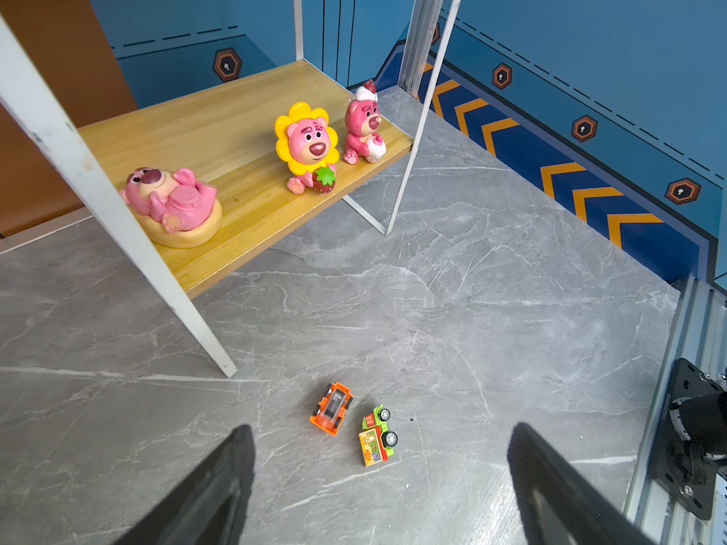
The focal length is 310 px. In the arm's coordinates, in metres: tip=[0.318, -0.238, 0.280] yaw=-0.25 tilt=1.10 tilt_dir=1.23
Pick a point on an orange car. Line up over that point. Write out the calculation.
Orange car: pixel (327, 417)
Spot straight below the gripper: (331, 485)
Error right in the image ≈ -0.012 m
Error up in the image ≈ 0.054 m
Image right, in the arm's axes = (cos(yaw), sin(yaw)) = (cos(-0.25), sin(-0.25)) = (0.969, -0.247)
Image up, in the arm's axes = (-sin(yaw), cos(yaw)) = (0.247, 0.969)
Move = error right × image right + error up × image up = -0.012 × (0.969, -0.247) + 0.054 × (0.247, 0.969) = (0.002, 0.055) m
Target = tip + move = (0.318, -0.238) + (0.002, 0.055) = (0.320, -0.183) m
Length of the move = √(0.002² + 0.055²) = 0.055 m
Lined up to begin with (within 0.02 m)? 0.055 ≥ 0.02, so no
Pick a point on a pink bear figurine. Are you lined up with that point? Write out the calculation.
Pink bear figurine: pixel (366, 144)
Spot straight below the gripper: (331, 485)
Error right in the image ≈ -0.002 m
Error up in the image ≈ 0.255 m
Image right, in the arm's axes = (cos(yaw), sin(yaw)) = (cos(-0.25), sin(-0.25)) = (0.969, -0.247)
Image up, in the arm's axes = (-sin(yaw), cos(yaw)) = (0.247, 0.969)
Move = error right × image right + error up × image up = -0.002 × (0.969, -0.247) + 0.255 × (0.247, 0.969) = (0.061, 0.248) m
Target = tip + move = (0.318, -0.238) + (0.061, 0.248) = (0.379, 0.010) m
Length of the move = √(0.061² + 0.248²) = 0.255 m
Lined up (within 0.02 m)? 0.255 ≥ 0.02, so no
